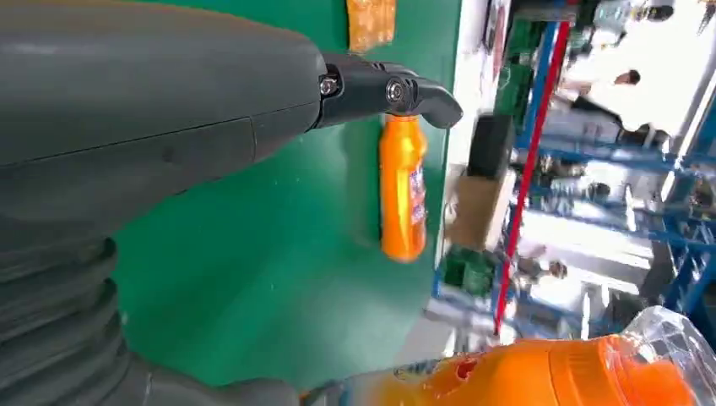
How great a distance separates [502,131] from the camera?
1.189m

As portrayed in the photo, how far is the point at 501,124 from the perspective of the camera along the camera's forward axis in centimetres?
119.4

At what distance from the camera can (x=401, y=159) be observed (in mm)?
569

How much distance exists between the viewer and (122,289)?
0.284 m

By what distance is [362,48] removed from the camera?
483mm

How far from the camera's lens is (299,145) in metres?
0.431
